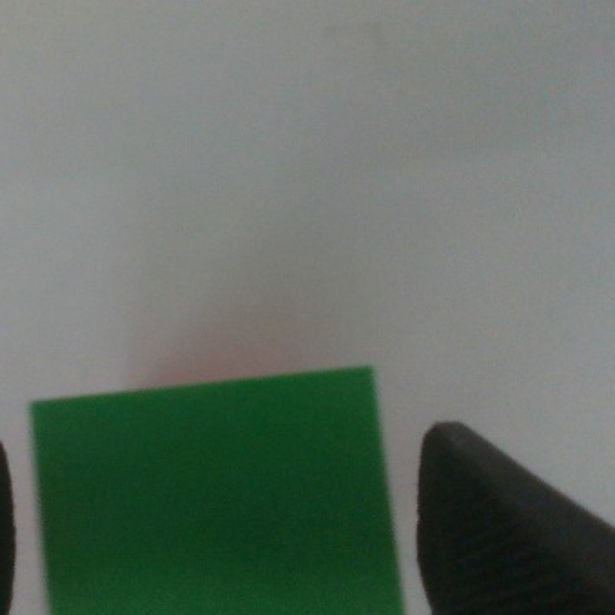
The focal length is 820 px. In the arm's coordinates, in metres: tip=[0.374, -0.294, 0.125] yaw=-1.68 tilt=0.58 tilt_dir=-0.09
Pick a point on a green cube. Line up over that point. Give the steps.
Green cube: pixel (214, 494)
Where the gripper would land: (230, 488)
Gap right in the picture ≈ -0.002 m
Gap up in the picture ≈ -0.001 m
Picture right, in the arm's axes = (cos(yaw), sin(yaw)) = (cos(-1.68), sin(-1.68)) = (-0.109, -0.994)
Picture up, in the arm's axes = (-sin(yaw), cos(yaw)) = (0.994, -0.109)
Move = gap right × picture right + gap up × picture up = -0.002 × (-0.109, -0.994) + (-0.001) × (0.994, -0.109) = (-0.001, 0.002) m
Target = tip + move = (0.374, -0.294) + (-0.001, 0.002) = (0.373, -0.292) m
Length of the move = √((-0.001)² + 0.002²) = 0.002 m
Lined up before moving (within 0.02 m)? 0.002 < 0.02, so yes
